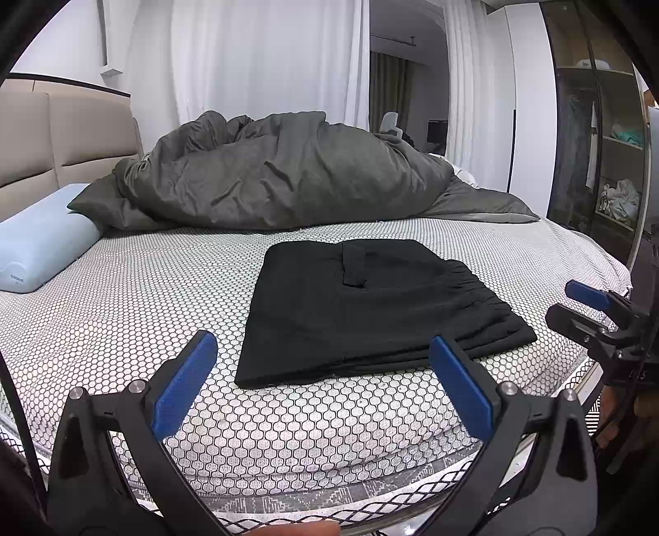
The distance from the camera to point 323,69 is 148.3 centimeters.
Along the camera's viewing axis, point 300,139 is 64.5 centimeters out.
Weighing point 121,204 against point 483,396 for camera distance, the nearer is point 483,396.
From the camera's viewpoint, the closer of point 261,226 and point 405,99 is point 261,226.
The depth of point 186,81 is 124.8 centimeters.
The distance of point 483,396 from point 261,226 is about 59.4 centimeters.
